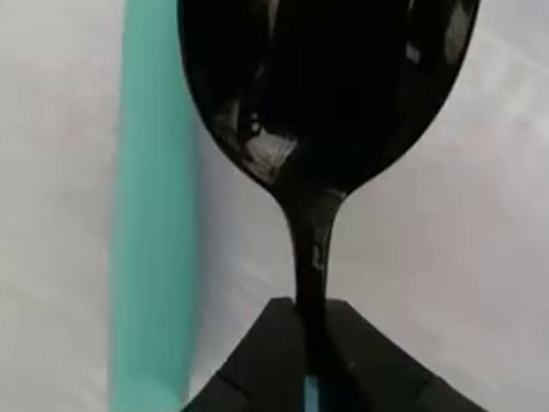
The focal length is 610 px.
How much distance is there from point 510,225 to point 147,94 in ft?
0.30

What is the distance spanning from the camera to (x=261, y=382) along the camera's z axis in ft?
0.23

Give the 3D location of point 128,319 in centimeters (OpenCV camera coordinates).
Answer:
(-3.4, 2.6, 13.8)

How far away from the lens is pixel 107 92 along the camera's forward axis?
141 millimetres

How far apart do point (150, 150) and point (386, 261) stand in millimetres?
62

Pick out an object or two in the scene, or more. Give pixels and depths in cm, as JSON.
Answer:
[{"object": "black spoon", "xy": [334, 51], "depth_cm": 8.9}]

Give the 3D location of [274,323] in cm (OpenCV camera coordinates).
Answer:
(0.0, 1.8, 9.3)

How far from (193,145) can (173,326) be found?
0.04 metres

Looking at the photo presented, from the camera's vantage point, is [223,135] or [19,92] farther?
[19,92]

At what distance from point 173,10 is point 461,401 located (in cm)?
9.6

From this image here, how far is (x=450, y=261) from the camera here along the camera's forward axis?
0.15m

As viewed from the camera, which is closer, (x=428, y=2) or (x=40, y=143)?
(x=428, y=2)

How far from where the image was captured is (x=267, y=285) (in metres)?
0.15

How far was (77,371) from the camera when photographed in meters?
0.15

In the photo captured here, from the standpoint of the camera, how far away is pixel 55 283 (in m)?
0.15

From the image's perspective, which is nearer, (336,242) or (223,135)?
(223,135)

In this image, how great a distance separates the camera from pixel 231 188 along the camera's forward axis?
145 millimetres

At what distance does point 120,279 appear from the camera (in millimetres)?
138
